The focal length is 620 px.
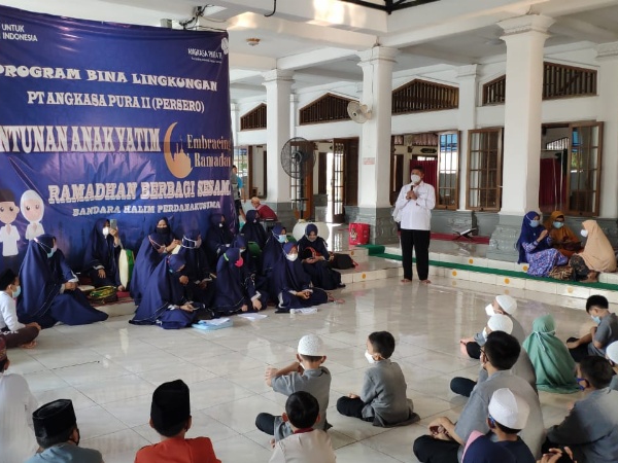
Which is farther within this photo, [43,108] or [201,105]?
[201,105]

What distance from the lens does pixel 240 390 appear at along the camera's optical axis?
400cm

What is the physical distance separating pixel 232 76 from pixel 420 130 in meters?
3.82

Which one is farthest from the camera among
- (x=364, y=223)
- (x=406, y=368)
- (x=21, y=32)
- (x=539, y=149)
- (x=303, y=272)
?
(x=364, y=223)

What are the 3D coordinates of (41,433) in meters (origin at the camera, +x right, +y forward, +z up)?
(-0.92, 2.06, -0.70)

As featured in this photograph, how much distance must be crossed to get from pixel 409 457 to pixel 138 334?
303 cm

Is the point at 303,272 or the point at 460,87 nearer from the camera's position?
the point at 303,272

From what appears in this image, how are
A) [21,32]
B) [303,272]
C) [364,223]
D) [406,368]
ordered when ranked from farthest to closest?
[364,223] → [303,272] → [21,32] → [406,368]

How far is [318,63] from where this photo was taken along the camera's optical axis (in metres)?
10.3

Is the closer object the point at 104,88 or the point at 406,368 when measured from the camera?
the point at 406,368

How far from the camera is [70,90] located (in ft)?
19.9

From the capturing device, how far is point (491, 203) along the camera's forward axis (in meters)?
11.1

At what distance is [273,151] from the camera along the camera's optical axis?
11075 mm

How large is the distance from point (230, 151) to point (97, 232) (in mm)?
1912

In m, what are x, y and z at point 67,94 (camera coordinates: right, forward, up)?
(-2.42, 6.04, 1.38)

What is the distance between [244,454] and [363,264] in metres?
5.84

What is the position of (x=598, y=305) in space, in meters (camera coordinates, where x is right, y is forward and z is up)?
(1.96, 4.31, -0.50)

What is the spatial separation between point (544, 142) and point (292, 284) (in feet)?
22.6

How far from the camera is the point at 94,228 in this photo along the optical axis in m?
6.36

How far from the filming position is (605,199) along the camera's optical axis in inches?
385

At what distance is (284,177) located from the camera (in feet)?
36.7

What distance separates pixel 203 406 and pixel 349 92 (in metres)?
10.5

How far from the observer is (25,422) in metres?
2.56
